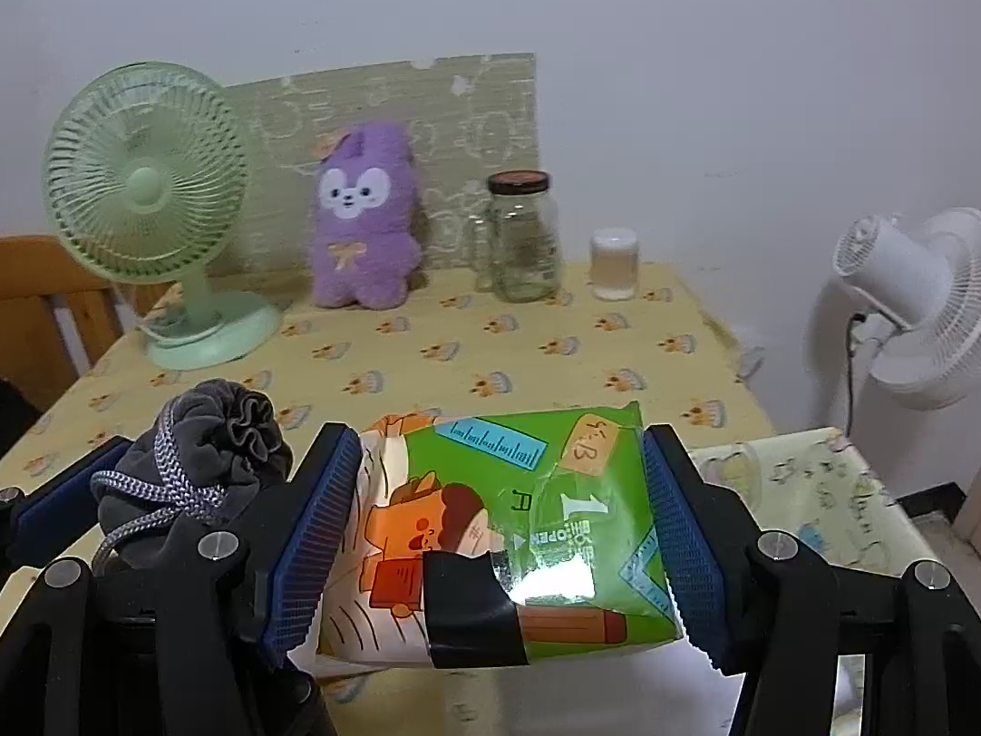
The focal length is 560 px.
1. If a wiper moved rightward across the whole photo, which would it pass later, the purple plush or the pale green fan?
the purple plush
2. To make 'the purple plush is ___ the camera than the pale green fan' true, which would you put in the blank, closer to or farther from?
farther from
3. To push the purple plush away from the pale green fan, which side of the purple plush does my hand go on, right or left, from the camera's view?
left
